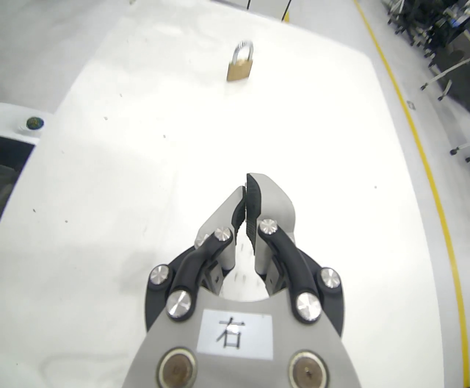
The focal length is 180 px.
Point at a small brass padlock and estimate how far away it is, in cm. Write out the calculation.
Pixel: (239, 70)
Opposite edges: (231, 60), (252, 63)
Span in the image = √((252 − 231)² + (63 − 60)²) = 21 px
Actual span ≈ 3.6 cm
Distance from the camera = focal length × actual span / span in the image = 180 × 3.6 / 21 = 30.9 cm
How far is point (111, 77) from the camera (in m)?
0.259
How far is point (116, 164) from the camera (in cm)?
21.0
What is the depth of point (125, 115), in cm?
23.9
